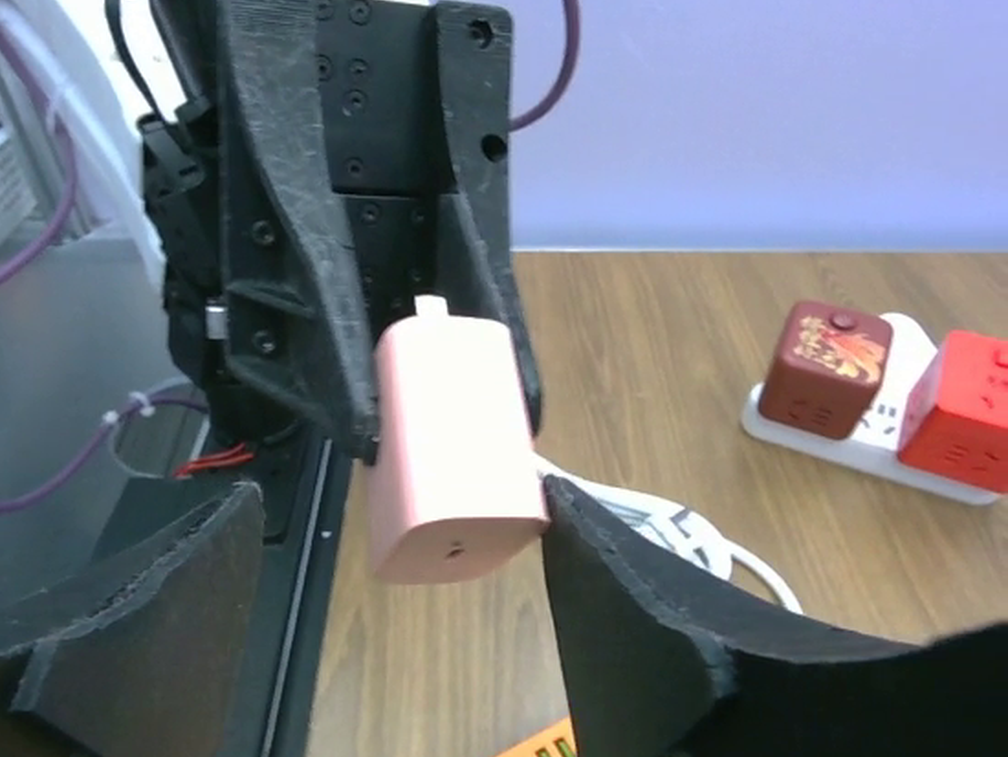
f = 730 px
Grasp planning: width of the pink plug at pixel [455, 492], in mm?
~28 mm

